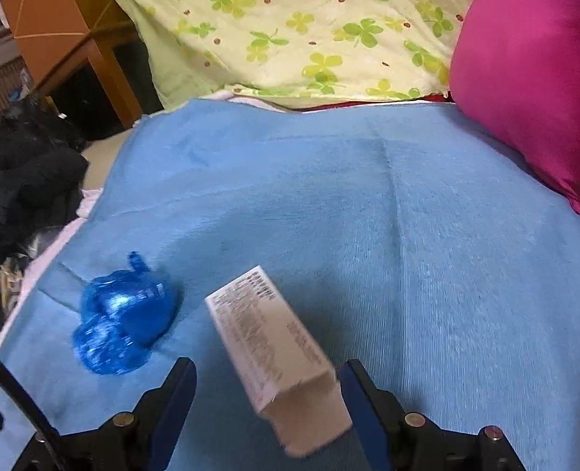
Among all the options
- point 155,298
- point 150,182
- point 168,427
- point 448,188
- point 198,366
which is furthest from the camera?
point 150,182

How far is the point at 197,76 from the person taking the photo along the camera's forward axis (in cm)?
80.5

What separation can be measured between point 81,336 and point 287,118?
19.34 inches

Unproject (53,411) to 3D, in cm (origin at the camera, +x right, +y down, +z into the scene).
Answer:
(-21.5, 14.9, 15.6)

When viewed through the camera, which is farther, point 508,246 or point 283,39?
point 283,39

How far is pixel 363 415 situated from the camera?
0.080 m

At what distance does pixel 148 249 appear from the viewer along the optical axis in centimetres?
30.1

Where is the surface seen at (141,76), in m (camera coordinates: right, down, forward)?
(-0.485, -0.580, 0.793)

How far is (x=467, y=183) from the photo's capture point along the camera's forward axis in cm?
24.7

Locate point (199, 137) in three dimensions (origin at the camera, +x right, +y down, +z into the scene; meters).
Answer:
(-0.160, -0.185, 0.490)

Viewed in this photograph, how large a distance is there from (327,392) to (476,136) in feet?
1.296

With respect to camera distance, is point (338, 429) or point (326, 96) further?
point (326, 96)

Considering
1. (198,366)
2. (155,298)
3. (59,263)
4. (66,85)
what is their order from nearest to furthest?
(198,366) < (155,298) < (59,263) < (66,85)

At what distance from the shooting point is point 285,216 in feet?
0.901

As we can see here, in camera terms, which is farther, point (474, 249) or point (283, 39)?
point (283, 39)

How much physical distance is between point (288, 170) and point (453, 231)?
21.0cm

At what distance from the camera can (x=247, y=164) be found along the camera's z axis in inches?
15.82

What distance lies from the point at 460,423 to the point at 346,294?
10.9 cm

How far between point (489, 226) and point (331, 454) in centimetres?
20.6

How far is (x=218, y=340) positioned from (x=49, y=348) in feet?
0.747

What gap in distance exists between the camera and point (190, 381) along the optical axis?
96 millimetres

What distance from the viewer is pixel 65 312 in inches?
10.12

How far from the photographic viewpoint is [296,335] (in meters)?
0.144
